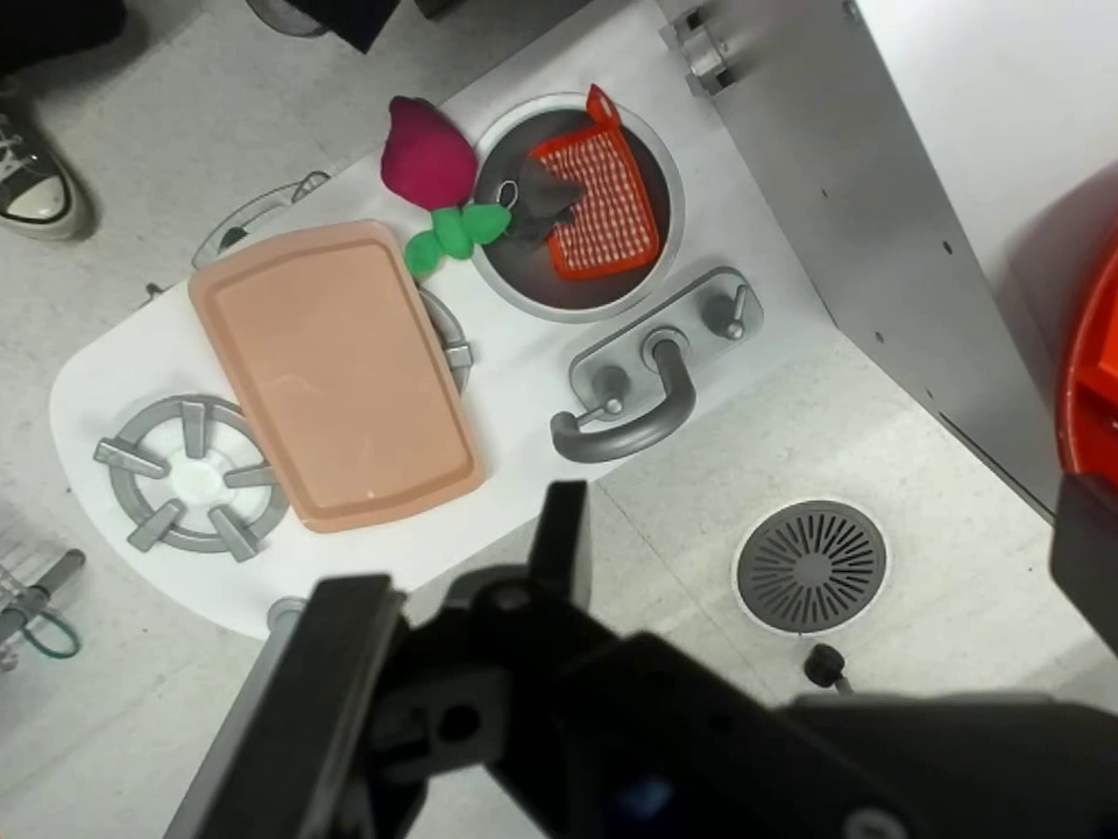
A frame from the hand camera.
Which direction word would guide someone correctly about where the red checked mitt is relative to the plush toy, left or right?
right
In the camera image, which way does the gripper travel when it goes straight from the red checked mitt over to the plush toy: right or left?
left
